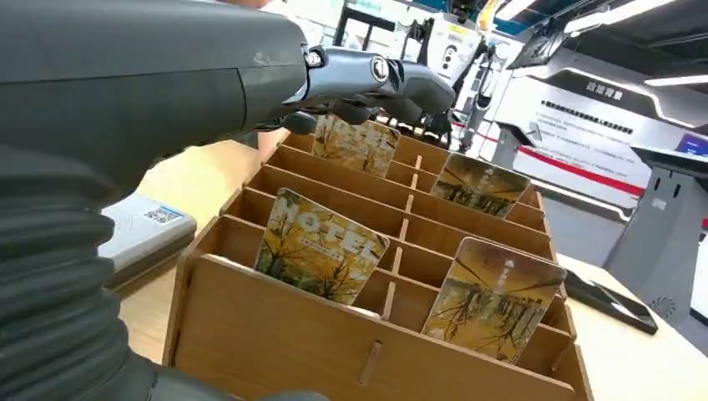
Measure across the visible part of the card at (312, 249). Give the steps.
True size ≈ 4.9 cm
Edge pixels: (266, 226), (369, 277)
Apparent size = √((369 − 266)² + (277 − 226)²) = 115 px
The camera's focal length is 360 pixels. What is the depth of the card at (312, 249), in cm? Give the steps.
Depth = focal length × true size / apparent size = 360 × 4.9 / 115 = 15.3 cm
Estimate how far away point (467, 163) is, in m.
0.205
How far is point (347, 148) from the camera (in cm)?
22.3
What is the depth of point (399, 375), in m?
0.157
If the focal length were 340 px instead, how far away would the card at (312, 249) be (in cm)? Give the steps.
Depth = focal length × true size / apparent size = 340 × 4.9 / 115 = 14.5 cm
